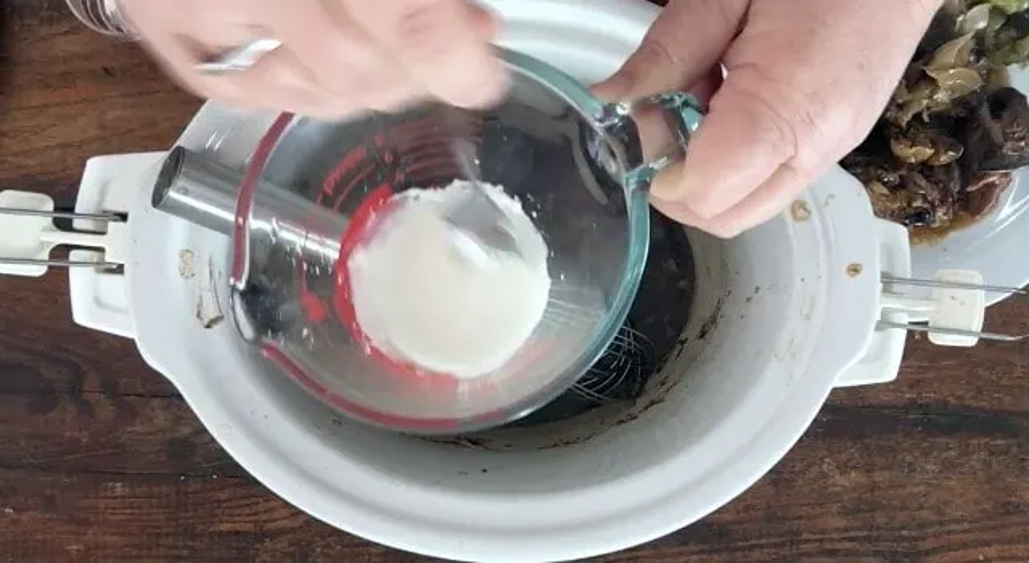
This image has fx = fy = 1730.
1. Estimate the physical length of the glass measuring cup from the picture. Measure in cm.
16.5
2. How far from the camera would you say the white liquid at 447,287 is, in cm?
59.0
3. I'm wondering whether the white liquid at 447,287 is less wide than 3 cm.
nope
4. Determine the physical width of the glass measuring cup. Measure in cm.
11.2
